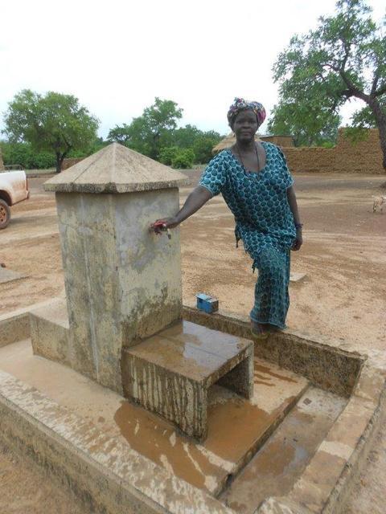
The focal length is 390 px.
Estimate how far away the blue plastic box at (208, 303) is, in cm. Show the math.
Edge pixels: (196, 303), (218, 303)
Actual span ≈ 17.1 cm
Span in pixels = 218 − 196 = 22 px
Depth = focal length × actual span / span in pixels = 390 × 17.1 / 22 = 303.1 cm
